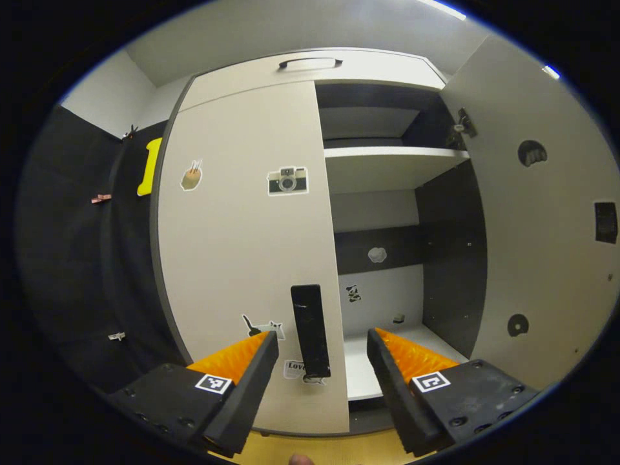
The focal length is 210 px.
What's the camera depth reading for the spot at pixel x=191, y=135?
255 millimeters.
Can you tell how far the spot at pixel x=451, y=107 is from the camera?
234 millimeters.
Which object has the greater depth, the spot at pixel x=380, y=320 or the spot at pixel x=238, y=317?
The spot at pixel x=380, y=320.
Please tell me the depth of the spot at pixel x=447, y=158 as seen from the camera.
269 millimeters.
